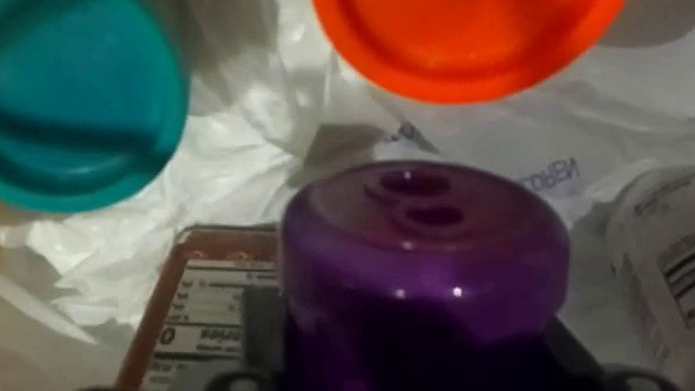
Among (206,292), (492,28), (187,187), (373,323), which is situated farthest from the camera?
(187,187)

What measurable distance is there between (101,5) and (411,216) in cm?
6.4

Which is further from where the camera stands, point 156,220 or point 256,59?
point 156,220

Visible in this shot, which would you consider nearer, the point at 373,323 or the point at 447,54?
the point at 373,323

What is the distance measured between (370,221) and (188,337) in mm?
64

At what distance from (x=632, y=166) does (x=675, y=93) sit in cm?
1.9

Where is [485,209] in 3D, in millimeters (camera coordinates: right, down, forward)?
(22, 2, 143)

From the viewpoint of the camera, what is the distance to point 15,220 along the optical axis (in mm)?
227

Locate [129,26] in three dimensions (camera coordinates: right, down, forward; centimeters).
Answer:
(-3.8, -2.9, 14.7)

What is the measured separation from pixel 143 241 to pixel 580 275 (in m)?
0.12

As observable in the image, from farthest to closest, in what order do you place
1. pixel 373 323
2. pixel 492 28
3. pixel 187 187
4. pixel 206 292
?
pixel 187 187
pixel 206 292
pixel 492 28
pixel 373 323

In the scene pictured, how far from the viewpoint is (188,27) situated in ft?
0.63

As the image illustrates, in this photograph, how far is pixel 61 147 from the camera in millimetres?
161

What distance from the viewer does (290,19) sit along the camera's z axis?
7.72 inches

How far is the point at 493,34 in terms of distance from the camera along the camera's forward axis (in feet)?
0.50

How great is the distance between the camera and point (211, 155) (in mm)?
215

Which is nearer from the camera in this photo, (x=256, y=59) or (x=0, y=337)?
(x=256, y=59)

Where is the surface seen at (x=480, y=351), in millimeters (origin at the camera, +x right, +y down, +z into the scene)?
(20, 24, 133)

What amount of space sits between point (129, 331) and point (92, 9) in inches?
4.80

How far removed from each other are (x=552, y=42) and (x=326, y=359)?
65 millimetres

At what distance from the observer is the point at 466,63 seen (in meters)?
0.15

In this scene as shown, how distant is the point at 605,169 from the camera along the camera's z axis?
0.22 metres

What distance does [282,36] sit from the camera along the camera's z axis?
0.20 meters
